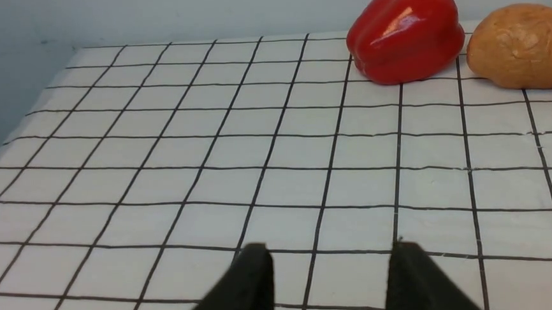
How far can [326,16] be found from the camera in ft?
1.848

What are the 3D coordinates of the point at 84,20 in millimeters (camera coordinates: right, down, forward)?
(-191, -136, 592)

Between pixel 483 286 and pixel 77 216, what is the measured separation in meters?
0.262

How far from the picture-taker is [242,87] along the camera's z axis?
0.508 metres

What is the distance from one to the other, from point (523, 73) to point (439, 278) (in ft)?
1.229

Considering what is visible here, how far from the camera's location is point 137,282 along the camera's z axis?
344 millimetres

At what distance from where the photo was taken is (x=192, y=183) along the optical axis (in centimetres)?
41.0

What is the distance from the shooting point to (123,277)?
0.349 m

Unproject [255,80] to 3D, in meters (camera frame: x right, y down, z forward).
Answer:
(-0.018, -0.067, 0.513)

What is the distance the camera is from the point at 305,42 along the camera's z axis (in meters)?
0.561

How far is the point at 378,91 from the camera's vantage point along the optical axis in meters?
0.474

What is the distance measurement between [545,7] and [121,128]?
34.9 cm

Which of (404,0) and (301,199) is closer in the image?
(301,199)

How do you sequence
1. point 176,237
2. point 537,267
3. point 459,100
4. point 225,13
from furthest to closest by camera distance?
point 225,13 > point 459,100 > point 176,237 > point 537,267

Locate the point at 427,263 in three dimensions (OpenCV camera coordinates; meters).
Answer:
(0.027, 0.020, 0.103)

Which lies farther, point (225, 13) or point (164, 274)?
point (225, 13)

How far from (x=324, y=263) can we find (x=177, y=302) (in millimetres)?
85

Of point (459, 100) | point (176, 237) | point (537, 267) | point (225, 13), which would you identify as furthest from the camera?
point (225, 13)

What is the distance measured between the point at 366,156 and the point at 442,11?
14.0 centimetres

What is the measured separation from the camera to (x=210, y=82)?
521mm

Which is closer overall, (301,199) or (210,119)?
(301,199)

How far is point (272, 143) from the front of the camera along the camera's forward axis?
43.5 centimetres

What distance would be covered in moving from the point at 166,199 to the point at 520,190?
23.4 cm
